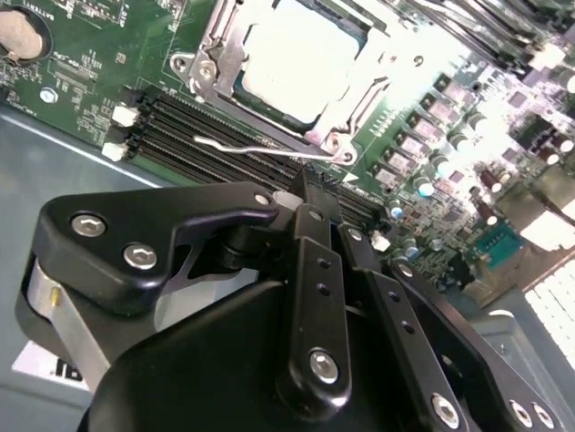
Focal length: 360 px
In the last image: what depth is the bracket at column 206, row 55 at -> 15.9 cm or so.
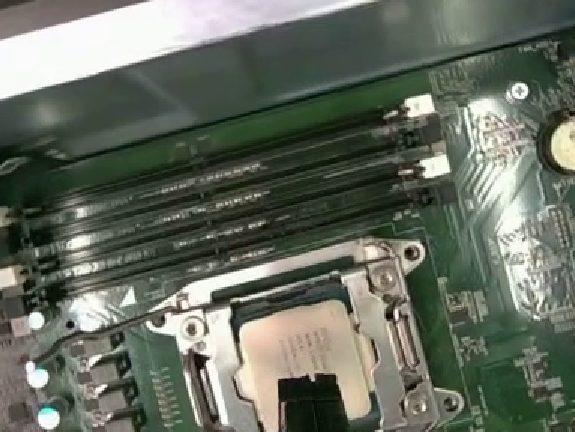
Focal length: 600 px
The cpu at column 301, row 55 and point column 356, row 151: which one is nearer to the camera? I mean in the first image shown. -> The cpu at column 301, row 55 is the nearer one.
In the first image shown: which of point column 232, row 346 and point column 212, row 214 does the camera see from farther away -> Looks like point column 212, row 214.
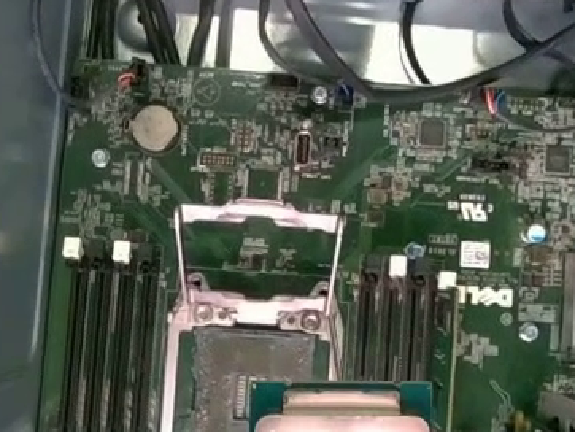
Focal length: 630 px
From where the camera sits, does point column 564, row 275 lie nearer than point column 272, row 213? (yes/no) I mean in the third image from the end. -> no
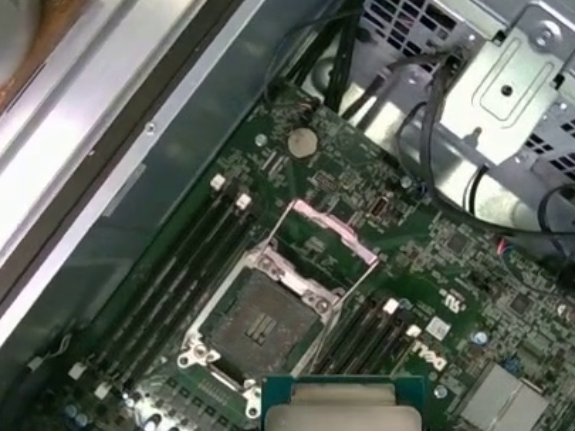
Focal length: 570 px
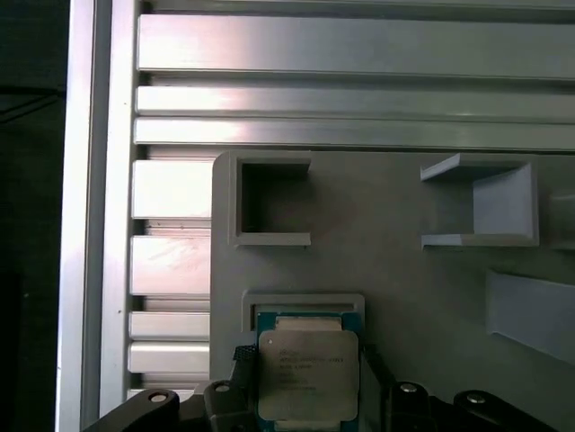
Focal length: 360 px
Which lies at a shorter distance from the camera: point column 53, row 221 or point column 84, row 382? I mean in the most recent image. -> I'd say point column 84, row 382.
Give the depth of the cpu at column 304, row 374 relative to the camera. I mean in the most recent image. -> 14.9 cm from the camera.
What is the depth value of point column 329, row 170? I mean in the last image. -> About 18.4 cm.
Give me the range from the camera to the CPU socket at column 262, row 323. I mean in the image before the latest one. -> About 36.8 cm.
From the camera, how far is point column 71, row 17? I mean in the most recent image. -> Approximately 19.1 cm.
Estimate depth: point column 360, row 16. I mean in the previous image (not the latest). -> Depth: 38.0 cm.
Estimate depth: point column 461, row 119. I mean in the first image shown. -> It's about 17.8 cm away.
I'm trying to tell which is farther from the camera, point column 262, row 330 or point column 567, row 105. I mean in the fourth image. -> The farther one is point column 262, row 330.
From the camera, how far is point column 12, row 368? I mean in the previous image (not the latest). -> 29.7 cm.
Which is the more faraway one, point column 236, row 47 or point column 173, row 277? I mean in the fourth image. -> Point column 173, row 277 sits farther back.
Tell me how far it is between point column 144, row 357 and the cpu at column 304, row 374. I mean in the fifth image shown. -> That's roughly 8.9 cm.
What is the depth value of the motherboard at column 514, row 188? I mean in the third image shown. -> Roughly 28.1 cm from the viewpoint.
